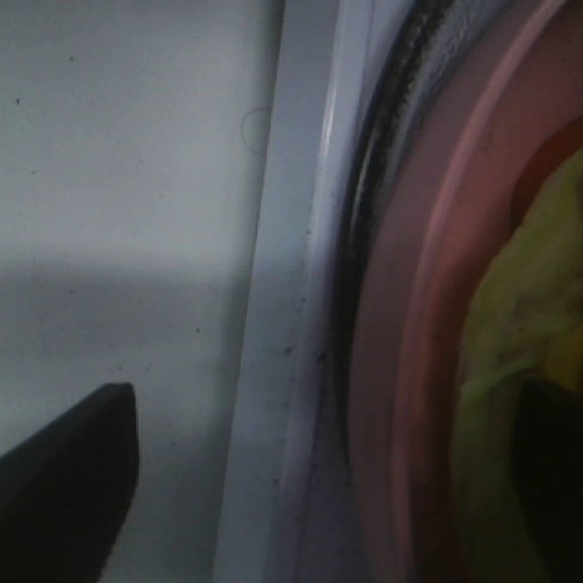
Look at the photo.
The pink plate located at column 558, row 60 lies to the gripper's right.
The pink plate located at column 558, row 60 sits 126mm from the camera.
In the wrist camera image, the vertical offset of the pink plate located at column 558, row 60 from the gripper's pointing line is 67mm up.
